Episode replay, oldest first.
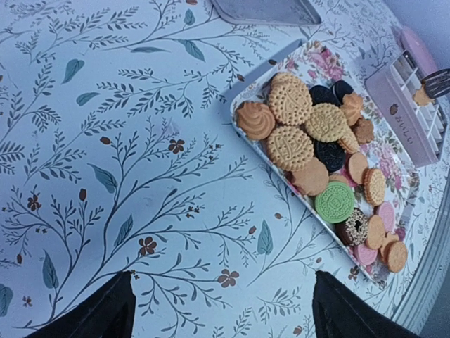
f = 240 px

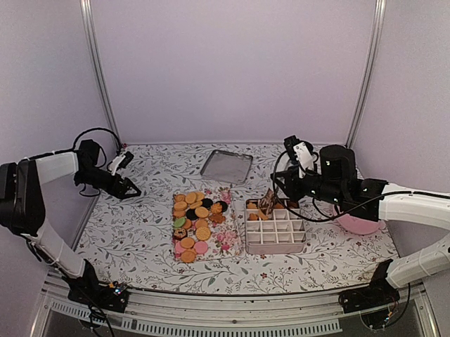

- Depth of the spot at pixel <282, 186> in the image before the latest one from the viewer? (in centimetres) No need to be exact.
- about 24 cm
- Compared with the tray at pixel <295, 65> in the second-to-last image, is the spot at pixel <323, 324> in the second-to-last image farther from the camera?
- no
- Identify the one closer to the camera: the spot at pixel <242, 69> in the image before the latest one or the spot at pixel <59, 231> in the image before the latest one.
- the spot at pixel <59, 231> in the image before the latest one
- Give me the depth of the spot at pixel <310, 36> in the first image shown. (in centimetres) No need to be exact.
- about 32 cm
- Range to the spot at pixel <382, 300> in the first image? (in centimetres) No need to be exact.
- about 25 cm
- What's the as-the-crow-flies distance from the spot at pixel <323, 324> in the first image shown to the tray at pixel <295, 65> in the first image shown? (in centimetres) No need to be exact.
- about 29 cm
